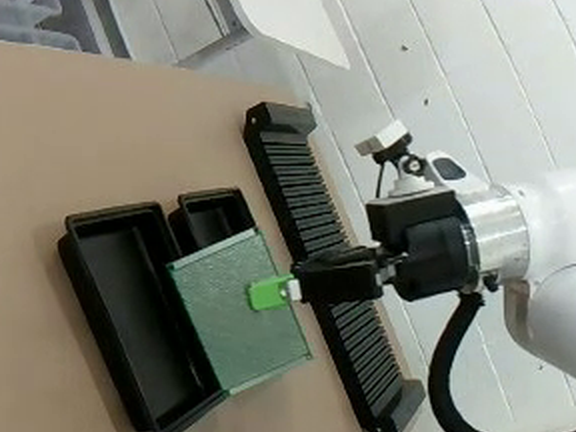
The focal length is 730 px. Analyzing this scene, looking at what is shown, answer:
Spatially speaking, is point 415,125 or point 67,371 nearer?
point 67,371

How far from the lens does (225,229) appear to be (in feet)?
2.62

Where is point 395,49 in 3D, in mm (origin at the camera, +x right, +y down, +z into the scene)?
(329, -522, 2193)

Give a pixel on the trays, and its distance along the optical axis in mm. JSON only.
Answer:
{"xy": [115, 305], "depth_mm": 589}

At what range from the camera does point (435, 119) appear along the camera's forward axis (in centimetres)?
215.6

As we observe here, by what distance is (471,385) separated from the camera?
2.09 metres

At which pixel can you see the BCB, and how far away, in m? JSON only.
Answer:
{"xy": [235, 317], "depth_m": 0.570}

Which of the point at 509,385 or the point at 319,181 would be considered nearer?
the point at 319,181

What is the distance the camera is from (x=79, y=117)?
65.4 cm

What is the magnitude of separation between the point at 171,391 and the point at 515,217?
12.86 inches

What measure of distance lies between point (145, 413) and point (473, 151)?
1.75m

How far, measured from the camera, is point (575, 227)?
1.939ft

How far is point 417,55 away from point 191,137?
4.854 ft

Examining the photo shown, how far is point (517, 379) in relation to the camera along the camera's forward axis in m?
2.03

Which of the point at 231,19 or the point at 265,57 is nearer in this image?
the point at 231,19

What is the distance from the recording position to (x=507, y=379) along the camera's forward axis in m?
2.04

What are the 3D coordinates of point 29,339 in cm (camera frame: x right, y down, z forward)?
(-18.5, 8.5, 48.7)

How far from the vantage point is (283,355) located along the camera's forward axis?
58.7 centimetres

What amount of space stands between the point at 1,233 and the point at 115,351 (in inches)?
4.97
